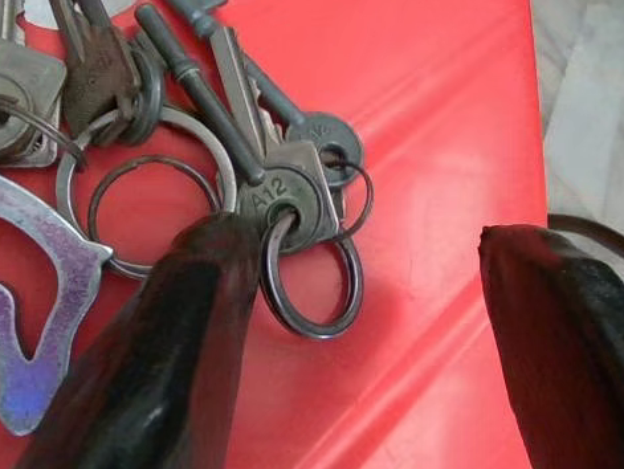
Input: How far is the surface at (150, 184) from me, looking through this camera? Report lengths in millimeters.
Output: 113 mm
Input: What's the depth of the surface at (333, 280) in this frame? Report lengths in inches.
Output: 4.8 in
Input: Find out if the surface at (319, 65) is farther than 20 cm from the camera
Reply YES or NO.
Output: NO
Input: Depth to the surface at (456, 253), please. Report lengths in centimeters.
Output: 13.2 cm
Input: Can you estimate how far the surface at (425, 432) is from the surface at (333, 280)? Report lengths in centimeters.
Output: 3.8 cm
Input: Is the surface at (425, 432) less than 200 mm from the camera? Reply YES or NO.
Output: YES
